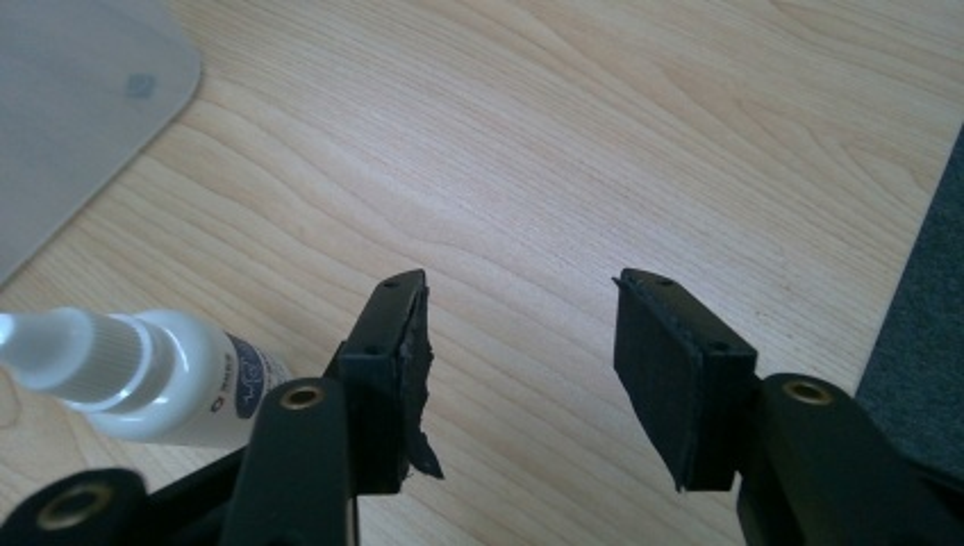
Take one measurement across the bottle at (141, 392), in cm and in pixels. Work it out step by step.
Physical size: about 2.8 cm
Edge pixels: (136, 439), (150, 310)
Size in pixels = sqrt((150 - 136)^2 + (439 - 310)^2) = 130 px
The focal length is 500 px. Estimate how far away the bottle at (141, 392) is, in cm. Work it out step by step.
Depth = focal length * physical size / size in pixels = 500 * 2.8 / 130 = 10.8 cm
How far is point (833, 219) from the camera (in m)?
0.168
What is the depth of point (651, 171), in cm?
17.9
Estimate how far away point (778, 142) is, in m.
0.180
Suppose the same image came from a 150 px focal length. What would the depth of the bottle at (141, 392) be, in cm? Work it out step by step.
Depth = focal length * physical size / size in pixels = 150 * 2.8 / 130 = 3.2 cm
